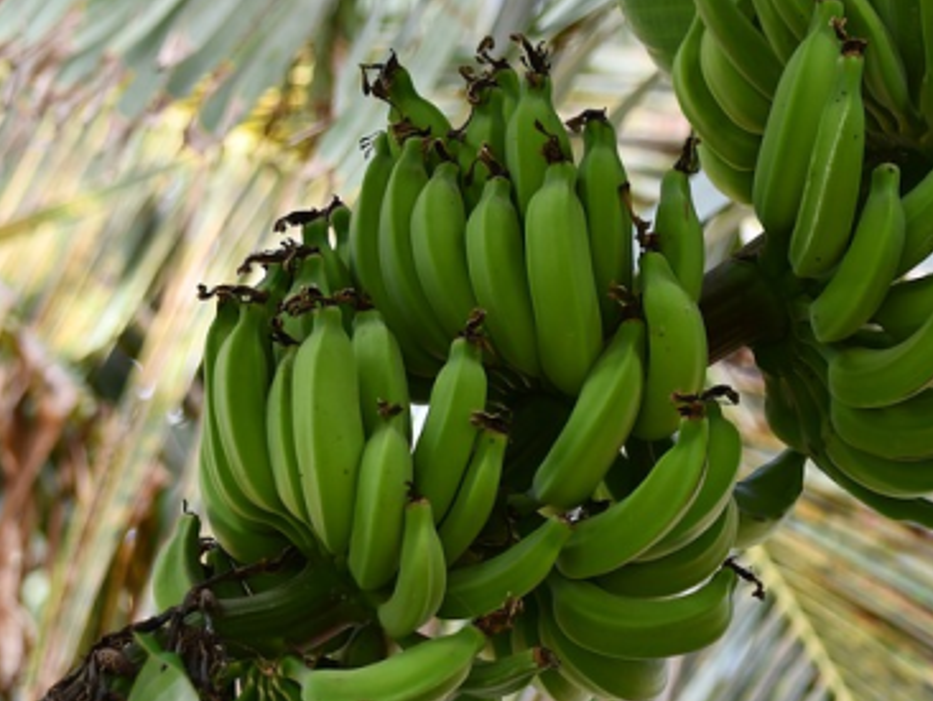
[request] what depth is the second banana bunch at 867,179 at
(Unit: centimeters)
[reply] 141.0 centimeters
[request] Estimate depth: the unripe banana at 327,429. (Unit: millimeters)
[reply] 1263 millimeters
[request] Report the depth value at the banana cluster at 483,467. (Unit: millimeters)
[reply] 1265 millimeters
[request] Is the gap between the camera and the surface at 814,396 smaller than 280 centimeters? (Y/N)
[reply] Y
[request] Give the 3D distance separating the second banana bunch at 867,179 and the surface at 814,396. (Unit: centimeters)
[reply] 13.1 centimeters
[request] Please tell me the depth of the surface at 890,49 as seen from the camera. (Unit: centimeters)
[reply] 141.9 centimeters
